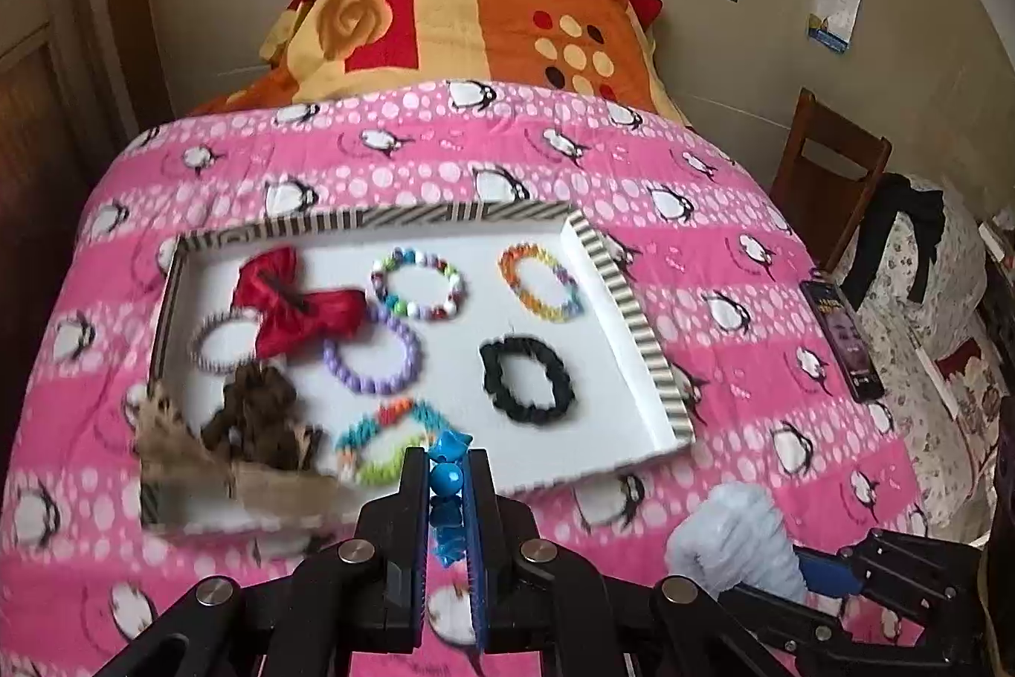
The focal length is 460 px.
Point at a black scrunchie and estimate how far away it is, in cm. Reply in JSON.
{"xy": [532, 347], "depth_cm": 30.6}
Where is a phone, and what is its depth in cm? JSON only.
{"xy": [829, 307], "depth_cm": 39.6}
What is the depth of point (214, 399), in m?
0.28
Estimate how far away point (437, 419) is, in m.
0.28
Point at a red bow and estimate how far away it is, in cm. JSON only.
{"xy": [297, 317], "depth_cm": 29.4}
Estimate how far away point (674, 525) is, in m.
0.26
